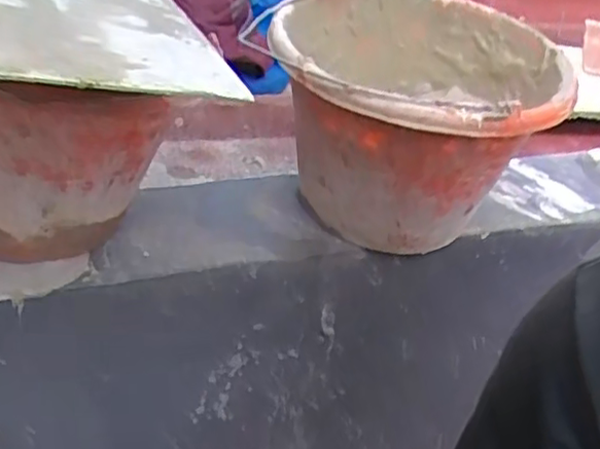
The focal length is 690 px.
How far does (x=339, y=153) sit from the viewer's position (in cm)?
52.2

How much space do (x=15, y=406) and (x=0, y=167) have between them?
22.6 cm

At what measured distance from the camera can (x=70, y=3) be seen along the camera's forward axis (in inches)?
16.25

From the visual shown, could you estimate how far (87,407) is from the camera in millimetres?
589

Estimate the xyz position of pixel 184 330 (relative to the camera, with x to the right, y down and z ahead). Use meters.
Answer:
(-0.097, 0.089, 0.575)

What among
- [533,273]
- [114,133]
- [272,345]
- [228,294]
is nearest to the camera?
[114,133]

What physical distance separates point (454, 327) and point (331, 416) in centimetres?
16.7

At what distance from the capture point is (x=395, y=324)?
66.9cm

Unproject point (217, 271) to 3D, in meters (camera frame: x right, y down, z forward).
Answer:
(-0.065, 0.038, 0.543)

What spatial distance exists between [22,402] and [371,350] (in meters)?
0.326

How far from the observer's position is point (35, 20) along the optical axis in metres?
0.362

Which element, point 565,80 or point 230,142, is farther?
point 230,142

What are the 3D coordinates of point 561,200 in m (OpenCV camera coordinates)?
(0.260, -0.023, 0.682)

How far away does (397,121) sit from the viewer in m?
0.453

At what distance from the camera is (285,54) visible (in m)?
0.479

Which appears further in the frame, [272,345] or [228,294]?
[272,345]

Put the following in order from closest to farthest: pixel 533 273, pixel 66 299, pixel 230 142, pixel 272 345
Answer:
pixel 66 299 < pixel 272 345 < pixel 533 273 < pixel 230 142

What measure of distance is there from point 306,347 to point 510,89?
296mm

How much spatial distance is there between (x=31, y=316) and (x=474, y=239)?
1.234ft

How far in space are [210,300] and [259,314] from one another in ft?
0.173

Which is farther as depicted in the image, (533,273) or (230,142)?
(230,142)

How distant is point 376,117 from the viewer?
457mm

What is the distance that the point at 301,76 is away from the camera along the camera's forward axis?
0.477 m
